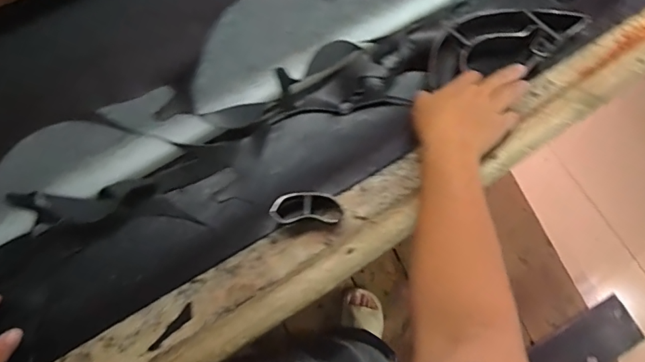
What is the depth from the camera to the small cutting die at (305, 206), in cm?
53.3
